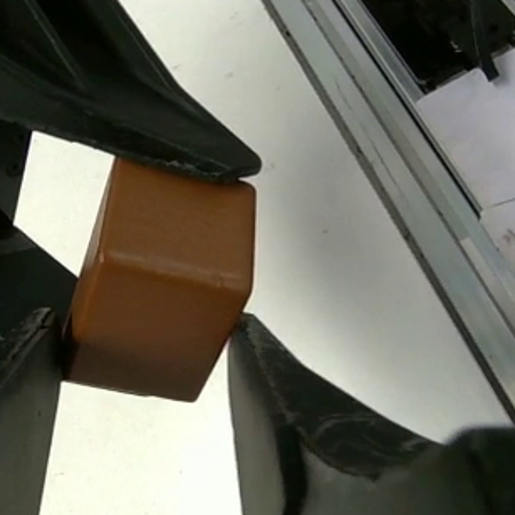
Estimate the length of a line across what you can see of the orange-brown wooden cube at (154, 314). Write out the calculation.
True span: about 4.9 cm
Edges: (130, 393), (197, 178)
Apparent span = sqrt((197 - 130)^2 + (393 - 178)^2) = 225 px
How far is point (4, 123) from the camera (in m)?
0.183
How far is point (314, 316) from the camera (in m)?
0.429
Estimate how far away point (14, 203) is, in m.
0.202
